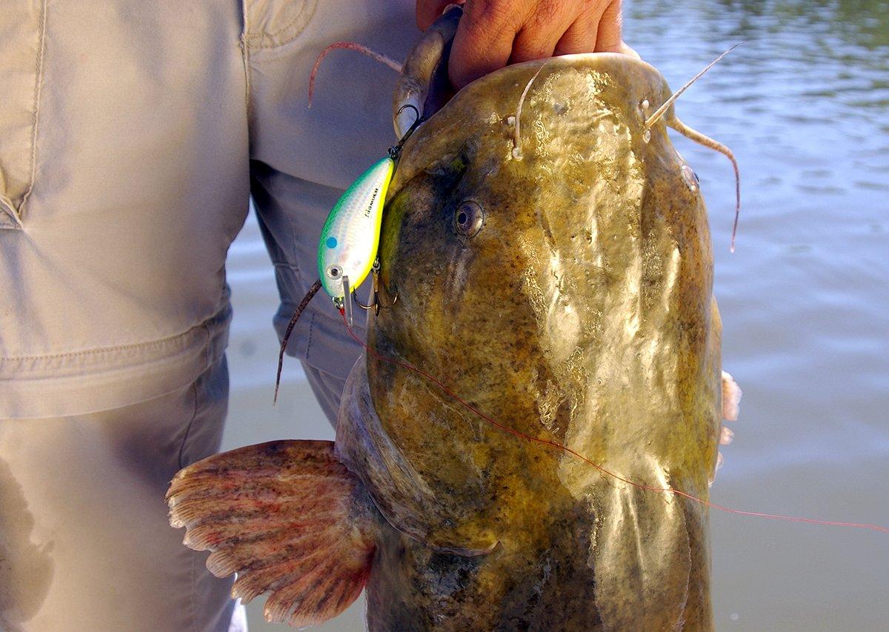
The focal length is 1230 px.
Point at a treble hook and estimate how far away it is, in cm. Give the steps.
Pixel: (375, 293)
Edge pixels: (374, 315), (376, 258)
Apparent size = √((376 − 374)² + (315 − 258)²) = 57 px
Real size ≈ 2.5 cm
Depth = focal length × real size ÷ apparent size = 1230 × 2.5 ÷ 57 = 53.9 cm
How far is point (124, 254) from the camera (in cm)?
62.3
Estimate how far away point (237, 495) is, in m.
0.557
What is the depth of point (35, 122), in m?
0.579
